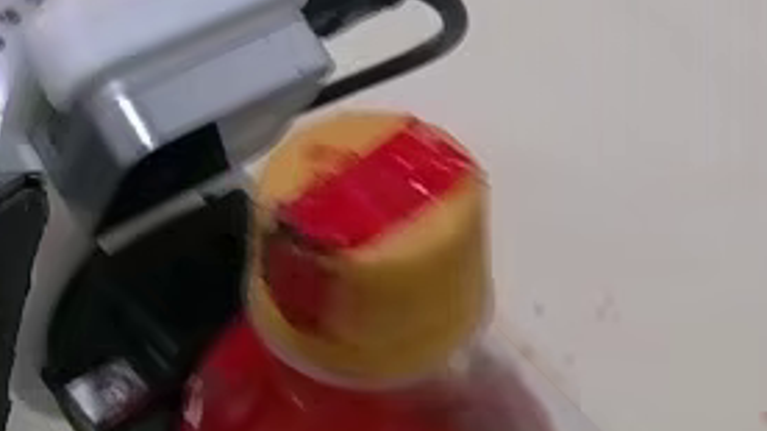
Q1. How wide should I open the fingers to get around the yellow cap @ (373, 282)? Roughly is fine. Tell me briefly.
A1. Best guess: 27 millimetres.

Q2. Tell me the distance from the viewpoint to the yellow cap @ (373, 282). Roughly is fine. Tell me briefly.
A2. Looks like 122 millimetres.

